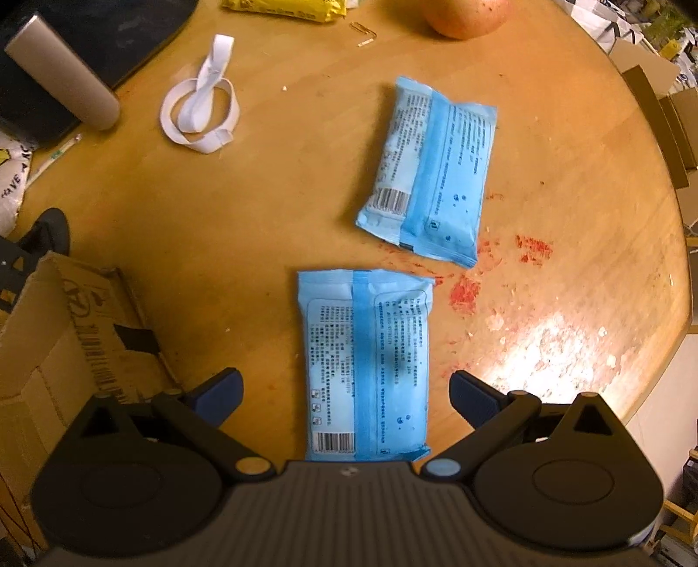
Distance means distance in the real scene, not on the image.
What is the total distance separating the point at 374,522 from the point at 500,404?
6.4 cm

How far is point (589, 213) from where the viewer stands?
19.4cm

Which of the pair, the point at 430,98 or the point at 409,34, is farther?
the point at 409,34

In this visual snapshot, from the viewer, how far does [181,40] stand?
21.0cm

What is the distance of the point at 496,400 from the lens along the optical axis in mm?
92

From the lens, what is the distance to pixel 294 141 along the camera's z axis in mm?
201

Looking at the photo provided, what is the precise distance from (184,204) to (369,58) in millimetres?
179

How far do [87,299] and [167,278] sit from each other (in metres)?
0.065

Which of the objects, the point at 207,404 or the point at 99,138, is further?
the point at 99,138

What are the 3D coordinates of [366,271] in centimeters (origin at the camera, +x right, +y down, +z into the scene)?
(1.1, -1.2, 17.9)

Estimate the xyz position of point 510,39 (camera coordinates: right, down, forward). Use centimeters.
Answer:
(15.3, -23.9, 20.4)

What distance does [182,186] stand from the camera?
0.201 m

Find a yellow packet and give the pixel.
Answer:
[284, 6]

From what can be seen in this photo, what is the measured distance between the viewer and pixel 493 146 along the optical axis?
19.8cm

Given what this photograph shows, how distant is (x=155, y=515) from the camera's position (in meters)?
0.038

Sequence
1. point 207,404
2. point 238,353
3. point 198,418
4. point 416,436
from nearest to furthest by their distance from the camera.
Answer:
point 198,418 < point 207,404 < point 416,436 < point 238,353

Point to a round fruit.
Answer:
(467, 15)

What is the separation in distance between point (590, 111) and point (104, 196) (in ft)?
1.418

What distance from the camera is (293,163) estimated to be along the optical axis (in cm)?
20.0

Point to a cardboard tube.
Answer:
(65, 73)
